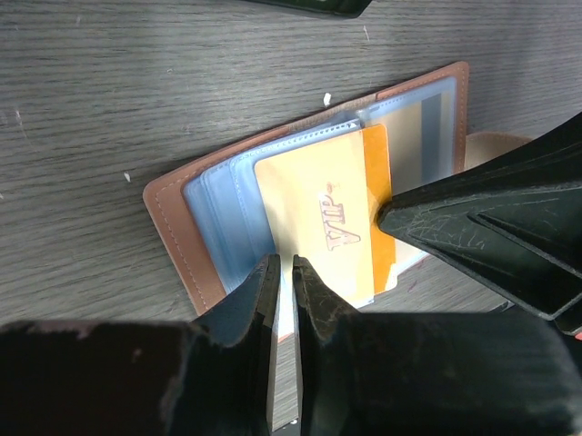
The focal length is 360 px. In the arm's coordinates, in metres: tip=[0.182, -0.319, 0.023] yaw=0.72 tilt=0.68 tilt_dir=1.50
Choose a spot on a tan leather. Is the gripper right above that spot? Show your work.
Tan leather: pixel (173, 218)
Going straight down, the gripper lands at: (270, 251)
Offset right in the image ≈ -0.041 m
Offset up in the image ≈ 0.026 m
Image right, in the arm's axes = (cos(yaw), sin(yaw)) = (cos(0.72), sin(0.72)) = (0.752, 0.659)
Image up, in the arm's axes = (-sin(yaw), cos(yaw)) = (-0.659, 0.752)
Move = offset right * image right + offset up * image up = -0.041 * (0.752, 0.659) + 0.026 * (-0.659, 0.752) = (-0.048, -0.007) m
New position = tip + move = (0.182, -0.319) + (-0.048, -0.007) = (0.134, -0.326) m
Length of the move = sqrt((-0.048)^2 + (-0.007)^2) = 0.049 m
Lined up (within 0.02 m)? 0.049 >= 0.02, so no
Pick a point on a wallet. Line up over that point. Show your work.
Wallet: pixel (205, 206)
Going straight down, the gripper lands at: (270, 251)
Offset right in the image ≈ -0.030 m
Offset up in the image ≈ 0.029 m
Image right, in the arm's axes = (cos(yaw), sin(yaw)) = (cos(0.72), sin(0.72)) = (0.752, 0.659)
Image up, in the arm's axes = (-sin(yaw), cos(yaw)) = (-0.659, 0.752)
Move = offset right * image right + offset up * image up = -0.030 * (0.752, 0.659) + 0.029 * (-0.659, 0.752) = (-0.042, 0.002) m
New position = tip + move = (0.182, -0.319) + (-0.042, 0.002) = (0.140, -0.317) m
Length of the move = sqrt((-0.042)^2 + 0.002^2) = 0.042 m
Lined up before moving (within 0.02 m)? 0.042 >= 0.02, so no
